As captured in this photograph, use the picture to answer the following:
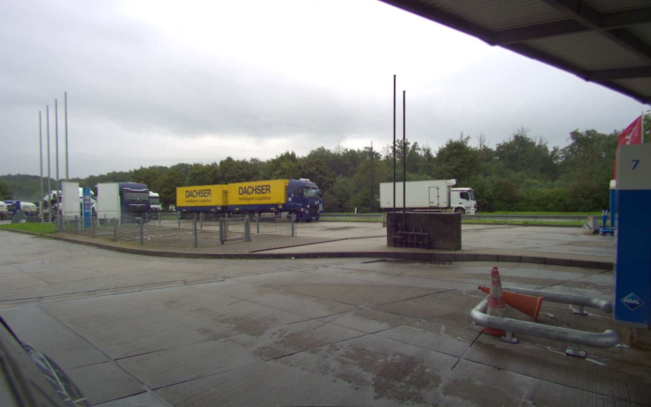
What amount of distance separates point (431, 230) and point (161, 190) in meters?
68.8

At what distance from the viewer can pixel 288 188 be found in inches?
1238

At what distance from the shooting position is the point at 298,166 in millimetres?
53606

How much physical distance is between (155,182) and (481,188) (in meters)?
65.6

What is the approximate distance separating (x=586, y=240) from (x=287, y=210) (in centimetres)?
2301

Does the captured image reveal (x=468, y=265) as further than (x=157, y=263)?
No

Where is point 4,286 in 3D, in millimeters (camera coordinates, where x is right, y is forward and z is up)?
(-6141, 6582, -1597)

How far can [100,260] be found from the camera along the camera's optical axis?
1020 centimetres

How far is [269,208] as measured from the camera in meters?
33.2

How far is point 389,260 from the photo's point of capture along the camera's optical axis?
931 cm

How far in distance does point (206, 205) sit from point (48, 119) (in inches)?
608

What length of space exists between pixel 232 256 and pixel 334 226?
1641cm

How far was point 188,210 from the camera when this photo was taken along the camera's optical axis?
3958cm

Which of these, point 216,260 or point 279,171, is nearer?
point 216,260

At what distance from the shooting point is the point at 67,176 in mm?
25229

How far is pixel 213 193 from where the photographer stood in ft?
121

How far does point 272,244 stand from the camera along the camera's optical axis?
12.1 metres

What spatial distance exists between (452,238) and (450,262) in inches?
32.2

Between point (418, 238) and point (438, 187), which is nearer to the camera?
point (418, 238)

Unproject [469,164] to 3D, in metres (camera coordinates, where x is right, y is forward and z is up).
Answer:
(18.46, 42.04, 4.57)

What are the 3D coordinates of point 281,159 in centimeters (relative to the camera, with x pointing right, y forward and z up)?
(-654, 5731, 711)

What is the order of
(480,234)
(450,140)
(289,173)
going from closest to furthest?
(480,234)
(450,140)
(289,173)

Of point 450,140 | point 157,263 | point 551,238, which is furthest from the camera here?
point 450,140
